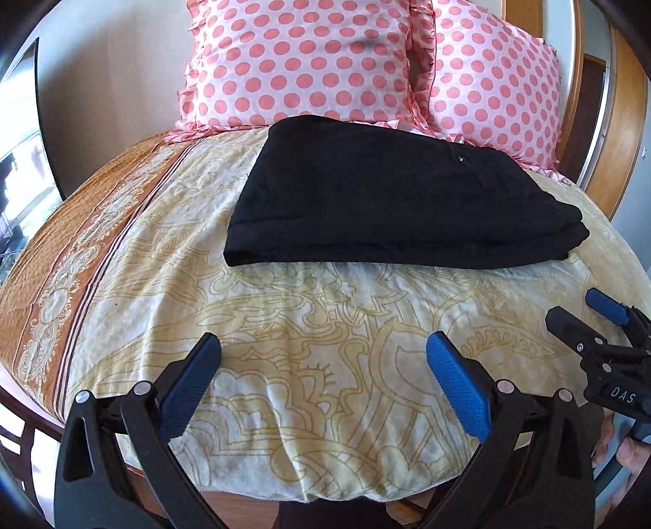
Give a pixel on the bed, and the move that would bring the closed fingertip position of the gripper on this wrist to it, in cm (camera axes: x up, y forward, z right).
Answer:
(346, 333), offset (0.0, -0.8, 1.1)

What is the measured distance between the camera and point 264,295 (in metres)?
0.138

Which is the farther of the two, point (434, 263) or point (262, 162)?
point (262, 162)

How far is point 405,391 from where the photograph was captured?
0.332 ft

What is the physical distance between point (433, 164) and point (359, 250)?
15.3 centimetres

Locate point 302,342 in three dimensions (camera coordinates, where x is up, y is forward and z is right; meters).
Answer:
(-0.037, 0.119, -0.011)

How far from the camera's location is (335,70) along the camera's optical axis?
32.9 centimetres

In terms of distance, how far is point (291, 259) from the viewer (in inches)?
5.92

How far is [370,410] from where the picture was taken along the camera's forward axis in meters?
0.095

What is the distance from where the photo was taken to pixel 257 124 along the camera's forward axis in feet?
1.262

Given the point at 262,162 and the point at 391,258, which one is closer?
the point at 391,258

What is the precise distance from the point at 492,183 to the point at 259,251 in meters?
0.242

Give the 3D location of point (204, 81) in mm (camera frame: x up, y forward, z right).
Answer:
(343, 326, -223)

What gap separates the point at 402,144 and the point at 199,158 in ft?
0.868

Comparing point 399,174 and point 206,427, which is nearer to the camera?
point 206,427

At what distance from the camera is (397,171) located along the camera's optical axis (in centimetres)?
20.9

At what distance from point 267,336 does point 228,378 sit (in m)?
0.030

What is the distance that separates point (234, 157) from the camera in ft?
0.920
